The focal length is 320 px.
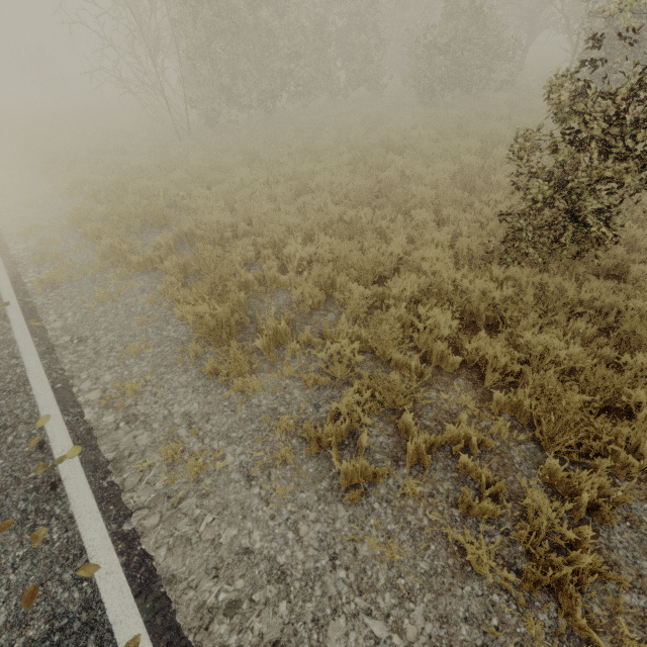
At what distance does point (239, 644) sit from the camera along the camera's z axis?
88.0 inches

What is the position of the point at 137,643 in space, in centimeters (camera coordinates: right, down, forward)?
(-124, 214, 216)

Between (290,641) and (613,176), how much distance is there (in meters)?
4.73

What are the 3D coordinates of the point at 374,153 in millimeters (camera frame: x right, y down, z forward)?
(1459, -4867, 9242)

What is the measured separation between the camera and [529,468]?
9.78ft

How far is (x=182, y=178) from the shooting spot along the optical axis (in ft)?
30.4

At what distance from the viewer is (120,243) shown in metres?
6.43

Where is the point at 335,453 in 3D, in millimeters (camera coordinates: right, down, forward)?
(108, 1209, 3010)

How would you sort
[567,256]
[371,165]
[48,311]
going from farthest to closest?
[371,165] > [48,311] > [567,256]

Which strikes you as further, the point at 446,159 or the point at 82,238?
the point at 446,159

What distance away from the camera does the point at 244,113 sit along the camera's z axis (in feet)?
56.6

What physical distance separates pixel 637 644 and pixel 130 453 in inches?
167

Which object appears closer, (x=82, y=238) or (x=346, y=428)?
(x=346, y=428)

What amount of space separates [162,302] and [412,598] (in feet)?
16.7

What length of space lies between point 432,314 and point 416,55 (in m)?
16.2

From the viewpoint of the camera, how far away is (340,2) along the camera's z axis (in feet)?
47.9

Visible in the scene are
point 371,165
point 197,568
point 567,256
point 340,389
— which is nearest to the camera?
point 197,568

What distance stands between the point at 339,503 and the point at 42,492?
2.72m

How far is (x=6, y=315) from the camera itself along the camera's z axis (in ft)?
16.9

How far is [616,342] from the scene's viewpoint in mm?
4188

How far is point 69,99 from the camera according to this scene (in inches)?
1227

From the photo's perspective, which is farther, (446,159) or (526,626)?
(446,159)
